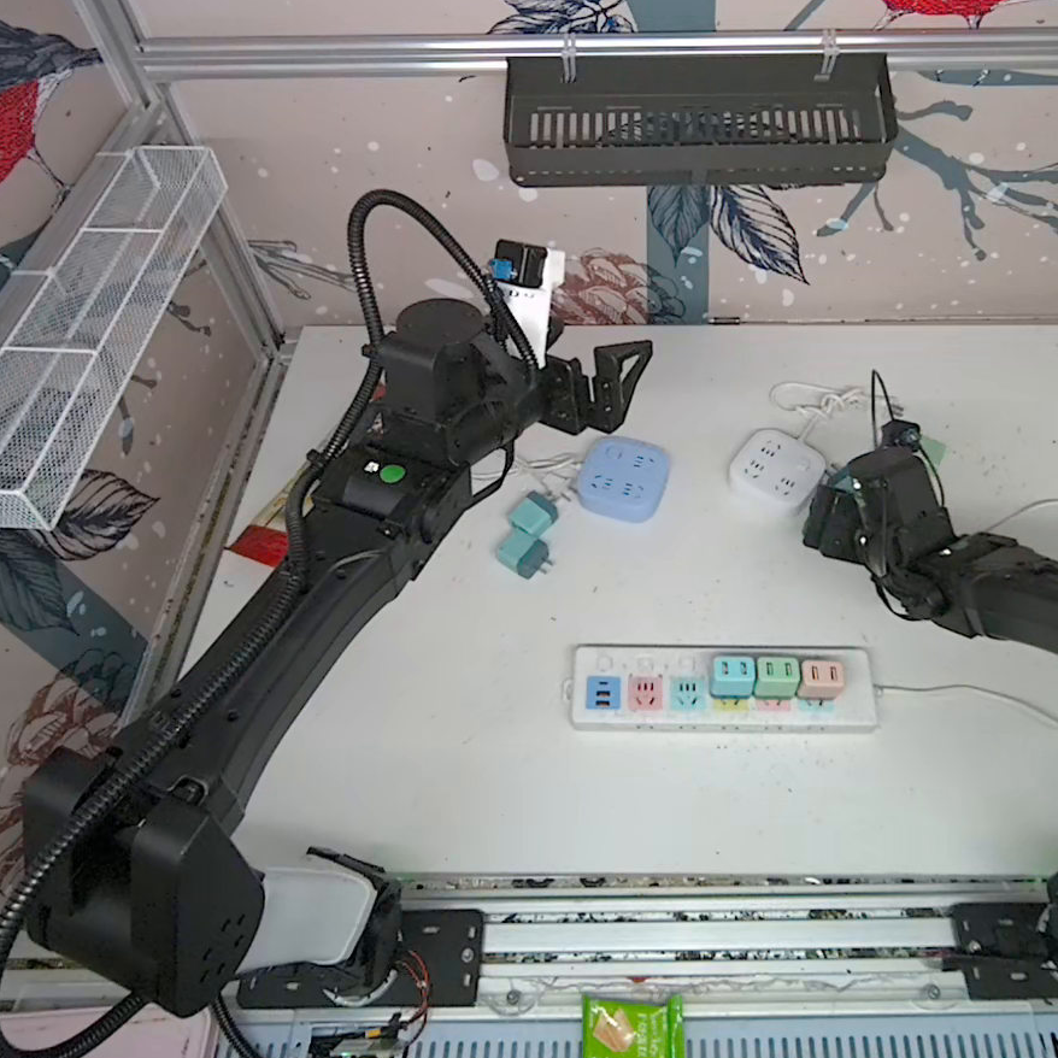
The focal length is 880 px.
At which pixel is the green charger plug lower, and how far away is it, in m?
(776, 676), 0.834 m
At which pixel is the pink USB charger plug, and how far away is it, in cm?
(822, 680), 83.3 cm
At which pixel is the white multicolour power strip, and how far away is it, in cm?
(670, 688), 87.5 cm
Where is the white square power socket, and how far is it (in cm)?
(786, 469), 104.4 cm
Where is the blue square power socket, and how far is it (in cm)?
(627, 478), 104.2 cm
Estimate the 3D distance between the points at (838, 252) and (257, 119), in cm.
75.1
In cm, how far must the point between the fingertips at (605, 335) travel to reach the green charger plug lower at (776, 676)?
36.5
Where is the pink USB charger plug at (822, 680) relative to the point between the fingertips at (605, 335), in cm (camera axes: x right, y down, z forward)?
20.3, 32.2, 7.9
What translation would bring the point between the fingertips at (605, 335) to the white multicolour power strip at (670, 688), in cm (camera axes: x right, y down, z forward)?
6.0, 34.3, 12.1
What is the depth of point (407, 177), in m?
1.096
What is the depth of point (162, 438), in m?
1.028
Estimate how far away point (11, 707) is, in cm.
79.0
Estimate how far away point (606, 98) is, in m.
0.966
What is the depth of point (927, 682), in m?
0.901
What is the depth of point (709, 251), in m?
1.191
